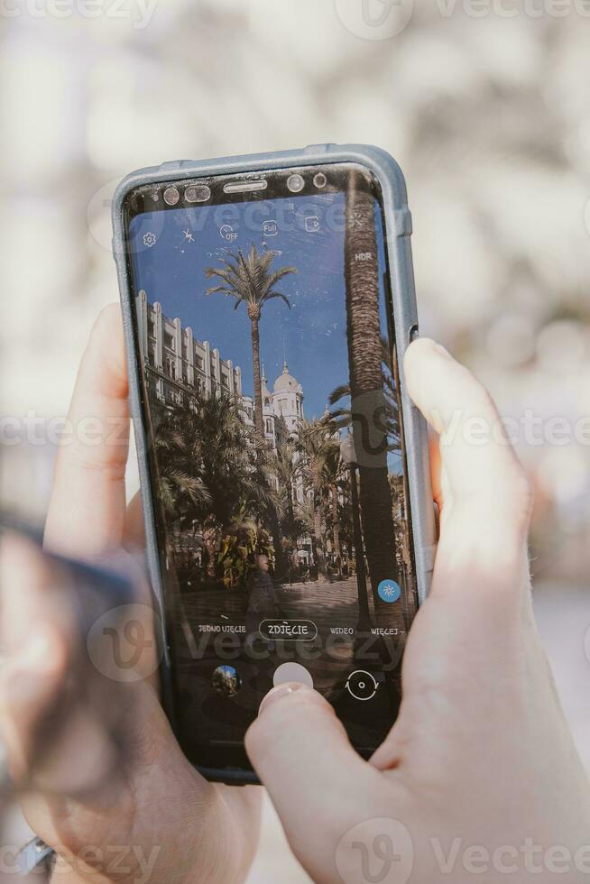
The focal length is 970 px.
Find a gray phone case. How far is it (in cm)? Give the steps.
Pixel: (401, 320)
Opposite edges: (256, 780), (306, 149)
Size in pixels = sqrt((306 - 256)^2 + (780 - 149)^2) = 633 px
Physical size ≈ 14.9 cm
Depth = focal length * physical size / size in pixels = 970 * 14.9 / 633 = 22.8 cm
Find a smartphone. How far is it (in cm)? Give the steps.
Pixel: (275, 434)
Opposite edges: (253, 781), (266, 154)
Size in pixels = sqrt((266 - 253)^2 + (781 - 154)^2) = 627 px
Physical size ≈ 15.5 cm
Depth = focal length * physical size / size in pixels = 970 * 15.5 / 627 = 24.0 cm
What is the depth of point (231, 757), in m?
0.245
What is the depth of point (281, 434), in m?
0.241
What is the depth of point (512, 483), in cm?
19.4
